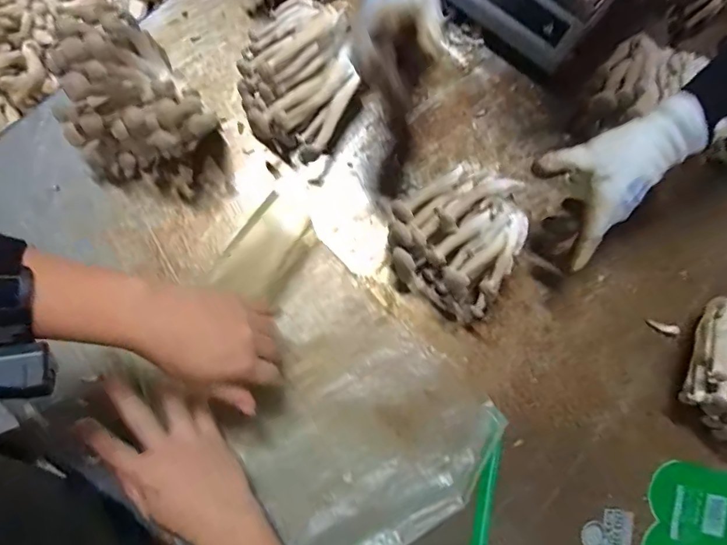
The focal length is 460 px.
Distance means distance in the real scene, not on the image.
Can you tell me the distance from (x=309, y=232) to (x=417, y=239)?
0.13 meters

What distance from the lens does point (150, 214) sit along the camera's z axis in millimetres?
552

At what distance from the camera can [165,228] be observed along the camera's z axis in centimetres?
55.1

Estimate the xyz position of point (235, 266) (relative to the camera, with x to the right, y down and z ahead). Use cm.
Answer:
(-14.6, -0.7, 52.3)

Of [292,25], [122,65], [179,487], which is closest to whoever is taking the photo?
[179,487]

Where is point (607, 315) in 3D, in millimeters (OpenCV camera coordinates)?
(290, 52, 543)

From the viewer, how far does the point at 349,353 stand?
522 mm

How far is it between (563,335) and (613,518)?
202mm

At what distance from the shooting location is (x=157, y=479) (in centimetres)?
39.5

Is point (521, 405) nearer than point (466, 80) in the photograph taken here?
Yes

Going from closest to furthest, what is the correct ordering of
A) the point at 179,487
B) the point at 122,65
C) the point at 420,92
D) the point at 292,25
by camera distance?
the point at 179,487 → the point at 122,65 → the point at 292,25 → the point at 420,92

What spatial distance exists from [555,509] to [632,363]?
18.8cm

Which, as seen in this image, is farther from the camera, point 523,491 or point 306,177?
point 306,177

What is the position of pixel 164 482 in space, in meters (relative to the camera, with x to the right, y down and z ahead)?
(-0.172, 0.182, 0.395)

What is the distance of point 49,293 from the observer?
12.22 inches

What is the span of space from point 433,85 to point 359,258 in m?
0.25

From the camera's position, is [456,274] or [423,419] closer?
[456,274]

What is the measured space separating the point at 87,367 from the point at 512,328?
48.4 cm

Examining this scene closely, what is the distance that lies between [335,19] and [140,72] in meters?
0.22

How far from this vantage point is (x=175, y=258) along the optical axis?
1.778ft

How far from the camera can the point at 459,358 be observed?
1.721 ft

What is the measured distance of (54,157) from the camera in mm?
553

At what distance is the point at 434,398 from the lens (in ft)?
1.68
